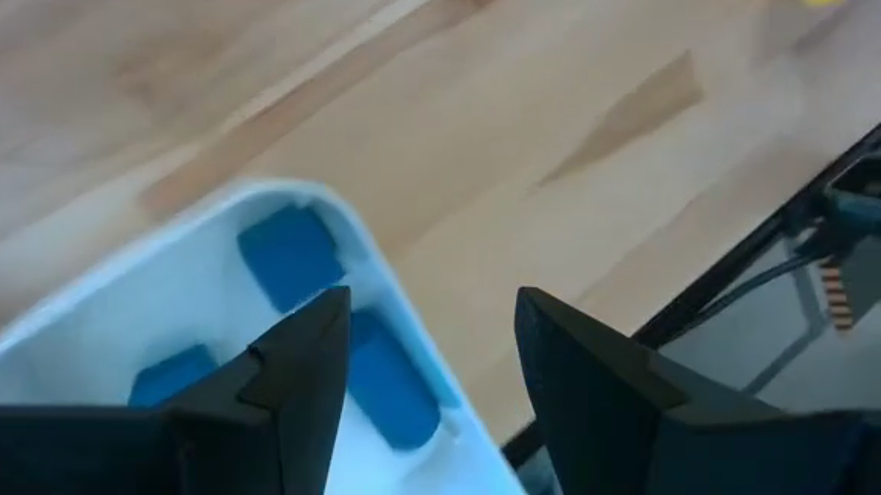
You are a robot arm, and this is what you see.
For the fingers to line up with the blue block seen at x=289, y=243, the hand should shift 2.0 inches to the left.
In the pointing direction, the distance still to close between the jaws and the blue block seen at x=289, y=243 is 3.1 inches.
